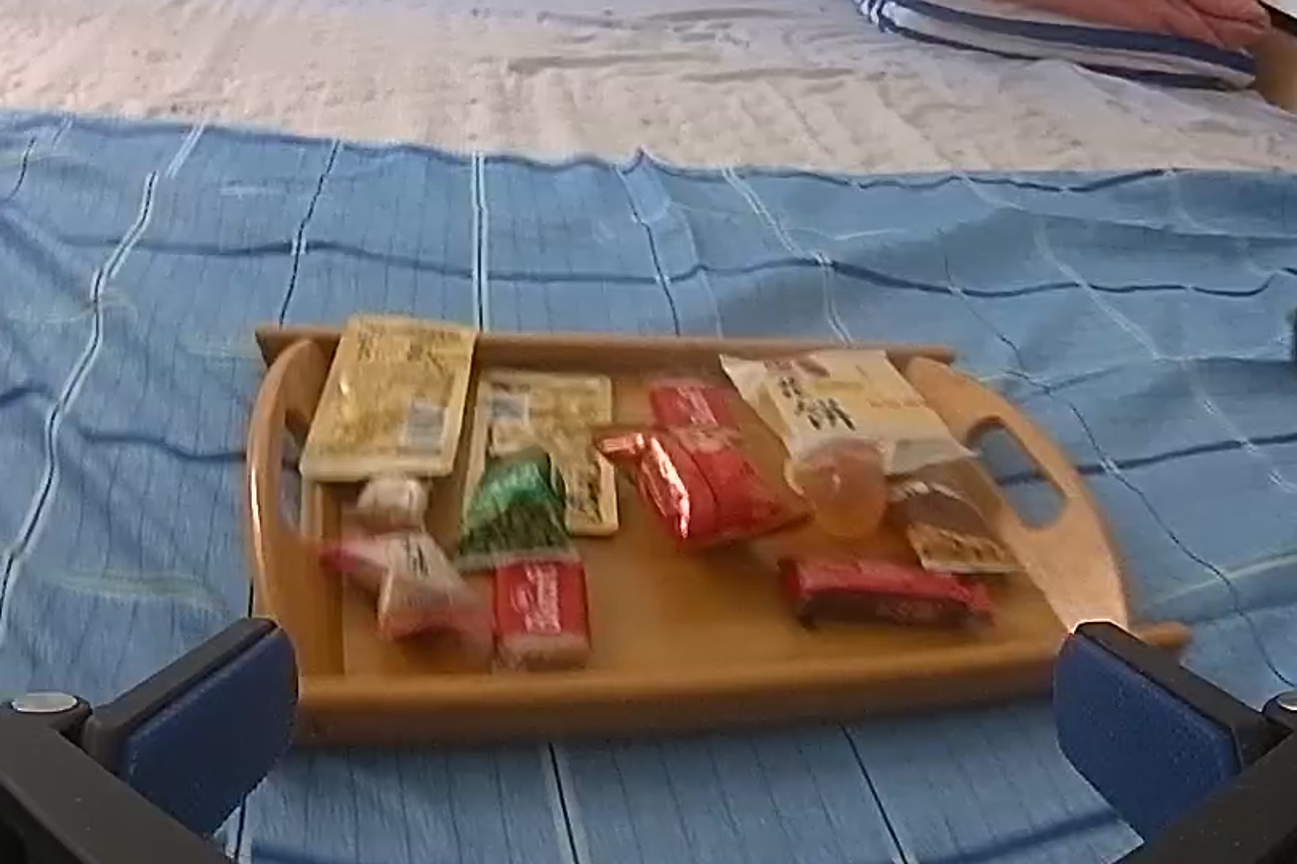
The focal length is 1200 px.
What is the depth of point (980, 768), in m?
0.418
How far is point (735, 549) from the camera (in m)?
0.503
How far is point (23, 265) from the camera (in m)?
0.613
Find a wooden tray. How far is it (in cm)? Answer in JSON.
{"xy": [694, 635], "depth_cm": 45.2}
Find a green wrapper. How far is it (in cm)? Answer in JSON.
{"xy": [517, 513], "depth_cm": 46.5}
